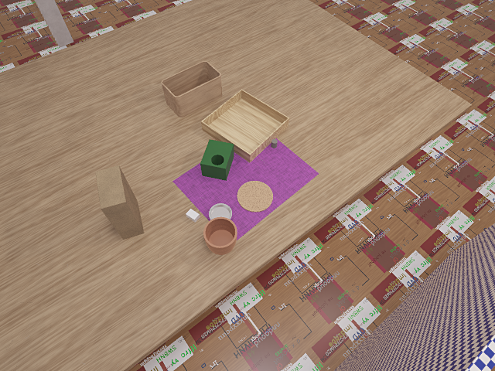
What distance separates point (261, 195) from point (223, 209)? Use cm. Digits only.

11.1

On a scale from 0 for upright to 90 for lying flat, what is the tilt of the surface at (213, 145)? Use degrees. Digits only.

90

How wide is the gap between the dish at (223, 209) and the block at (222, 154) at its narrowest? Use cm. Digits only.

8.2

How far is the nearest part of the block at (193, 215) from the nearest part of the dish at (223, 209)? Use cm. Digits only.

2.5

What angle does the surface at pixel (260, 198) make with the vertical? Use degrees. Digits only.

90

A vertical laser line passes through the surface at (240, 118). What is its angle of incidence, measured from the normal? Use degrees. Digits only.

0

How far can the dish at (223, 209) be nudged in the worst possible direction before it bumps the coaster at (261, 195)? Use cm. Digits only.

3.1

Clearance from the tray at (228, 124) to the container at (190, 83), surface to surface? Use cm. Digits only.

5.6

